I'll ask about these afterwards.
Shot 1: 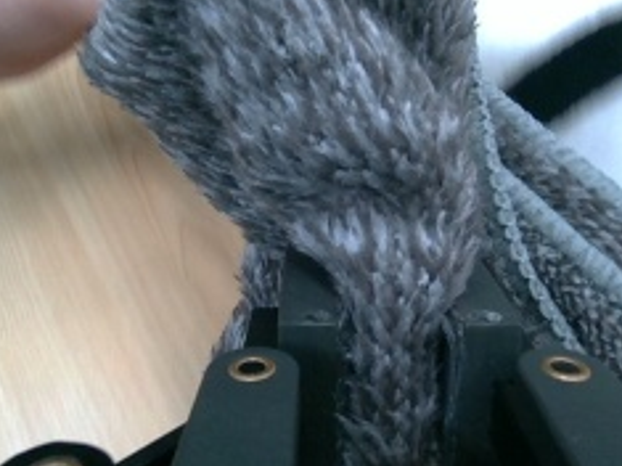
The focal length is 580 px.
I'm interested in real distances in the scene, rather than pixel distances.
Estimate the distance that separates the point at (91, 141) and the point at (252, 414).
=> About 29.2 cm
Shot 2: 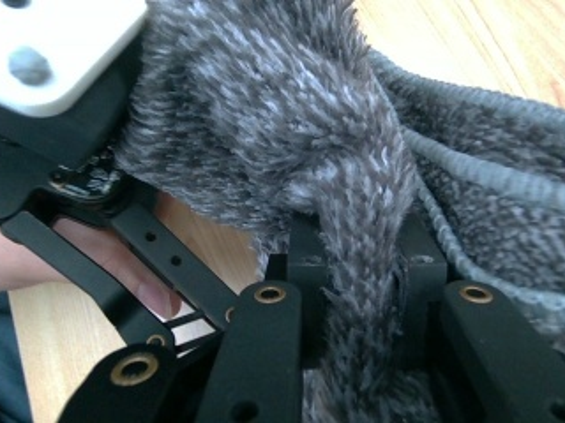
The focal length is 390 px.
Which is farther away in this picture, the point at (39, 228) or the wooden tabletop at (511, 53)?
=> The wooden tabletop at (511, 53)
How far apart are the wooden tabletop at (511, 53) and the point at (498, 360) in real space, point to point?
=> About 21.6 cm
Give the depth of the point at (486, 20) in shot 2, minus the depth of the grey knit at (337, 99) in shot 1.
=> 13.5 cm
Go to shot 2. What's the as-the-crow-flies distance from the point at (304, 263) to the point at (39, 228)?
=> About 7.6 cm
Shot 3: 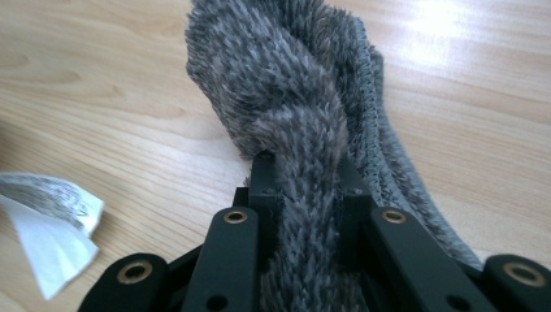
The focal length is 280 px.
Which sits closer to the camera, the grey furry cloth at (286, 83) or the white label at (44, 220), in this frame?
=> The grey furry cloth
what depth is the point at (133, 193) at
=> About 14.2 cm
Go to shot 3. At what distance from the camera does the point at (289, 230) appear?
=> About 7.4 cm
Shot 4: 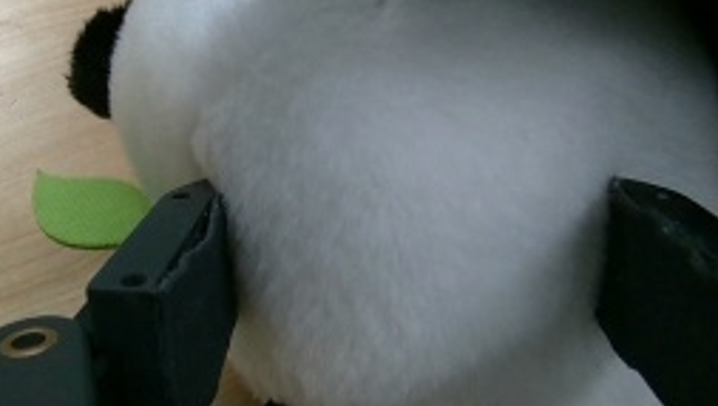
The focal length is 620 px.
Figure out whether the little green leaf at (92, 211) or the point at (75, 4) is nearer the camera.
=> The little green leaf at (92, 211)
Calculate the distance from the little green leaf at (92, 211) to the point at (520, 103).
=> About 13.1 cm
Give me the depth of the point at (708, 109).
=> About 10.3 cm
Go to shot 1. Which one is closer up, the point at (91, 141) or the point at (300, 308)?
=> The point at (300, 308)
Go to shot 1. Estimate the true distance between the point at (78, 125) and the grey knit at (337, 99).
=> About 28.7 cm
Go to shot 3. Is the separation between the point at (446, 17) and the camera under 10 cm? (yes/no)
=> No
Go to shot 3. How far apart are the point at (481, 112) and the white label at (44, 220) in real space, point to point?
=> About 22.5 cm
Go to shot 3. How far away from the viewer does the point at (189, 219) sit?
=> About 13.2 cm
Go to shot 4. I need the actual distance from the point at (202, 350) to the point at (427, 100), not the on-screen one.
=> About 5.3 cm
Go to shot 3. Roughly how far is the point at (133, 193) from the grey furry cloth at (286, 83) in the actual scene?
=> About 10.5 cm
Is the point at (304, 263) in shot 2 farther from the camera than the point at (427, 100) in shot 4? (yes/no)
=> No
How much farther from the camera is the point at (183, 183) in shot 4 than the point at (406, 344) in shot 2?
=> 3.8 cm
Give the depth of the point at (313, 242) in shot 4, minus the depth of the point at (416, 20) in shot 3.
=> -7.3 cm
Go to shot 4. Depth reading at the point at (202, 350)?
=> About 8.2 cm
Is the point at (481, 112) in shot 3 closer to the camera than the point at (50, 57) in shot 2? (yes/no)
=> No
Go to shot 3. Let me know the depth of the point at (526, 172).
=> About 12.5 cm
